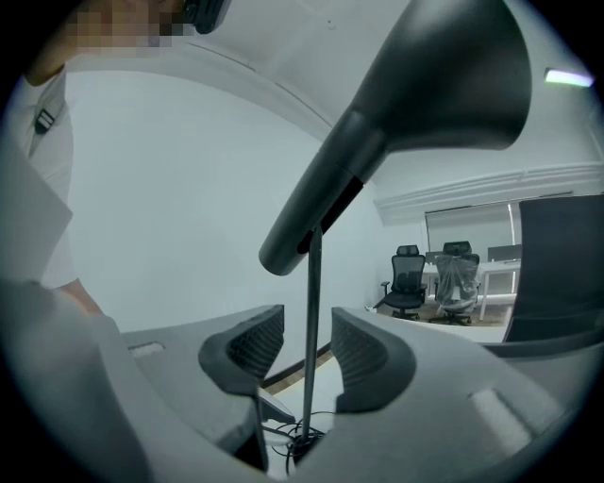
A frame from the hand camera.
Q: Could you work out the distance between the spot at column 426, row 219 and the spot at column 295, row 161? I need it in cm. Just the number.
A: 274.6
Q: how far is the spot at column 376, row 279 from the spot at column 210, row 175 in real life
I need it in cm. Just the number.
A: 269.6
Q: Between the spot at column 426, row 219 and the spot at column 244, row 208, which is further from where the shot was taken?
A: spot at column 426, row 219
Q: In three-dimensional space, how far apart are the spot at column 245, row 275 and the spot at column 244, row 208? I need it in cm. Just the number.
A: 46.5
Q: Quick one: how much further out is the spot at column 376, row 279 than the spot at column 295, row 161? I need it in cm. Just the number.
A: 104.1
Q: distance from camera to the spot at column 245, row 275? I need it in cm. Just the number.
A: 90.2
